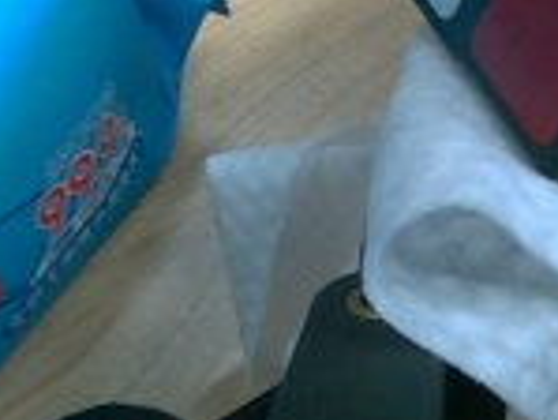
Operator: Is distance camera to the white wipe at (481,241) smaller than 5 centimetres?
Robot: No.
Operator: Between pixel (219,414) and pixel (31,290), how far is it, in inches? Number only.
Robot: 1.4
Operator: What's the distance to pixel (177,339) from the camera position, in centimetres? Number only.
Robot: 14.8
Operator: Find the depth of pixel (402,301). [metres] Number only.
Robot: 0.088
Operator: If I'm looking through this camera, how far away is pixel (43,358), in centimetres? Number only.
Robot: 14.4
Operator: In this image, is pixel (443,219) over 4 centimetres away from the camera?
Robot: Yes.
